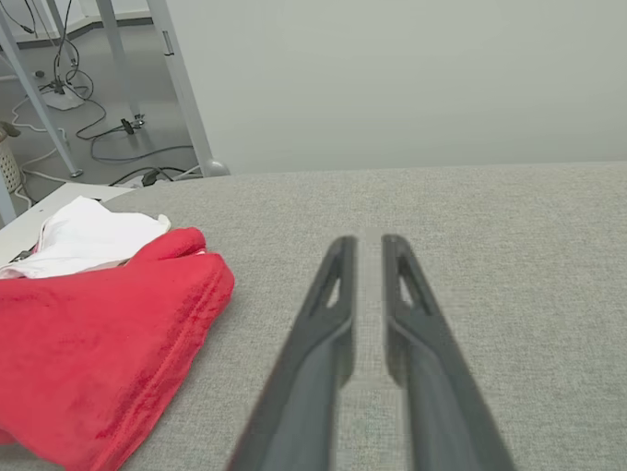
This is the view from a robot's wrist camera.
1. Which is nearer to the camera, would you say: the surface at (89, 237) or the surface at (331, 96)?
A. the surface at (89, 237)
B. the surface at (331, 96)
A. the surface at (89, 237)
2. what depth is the surface at (27, 173) at
A. 2092 millimetres
B. 1404 millimetres
B. 1404 millimetres
3. Camera-wise, the surface at (218, 292) or the surface at (511, 367), which is closer?
A. the surface at (218, 292)
B. the surface at (511, 367)
B. the surface at (511, 367)
4. Ranking the surface at (574, 280) and the surface at (63, 59) by distance from the camera, which comes out farther?
A. the surface at (63, 59)
B. the surface at (574, 280)
A. the surface at (63, 59)
5. Estimate the true distance between the surface at (89, 237) and the surface at (27, 173).
A. 1248 millimetres
B. 4780 millimetres
C. 2442 millimetres
A. 1248 millimetres
6. What's the as-the-crow-flies distance from the surface at (63, 59) to the surface at (331, 96)?
A. 530 millimetres
B. 3912 millimetres
C. 1032 millimetres
D. 2010 millimetres
D. 2010 millimetres
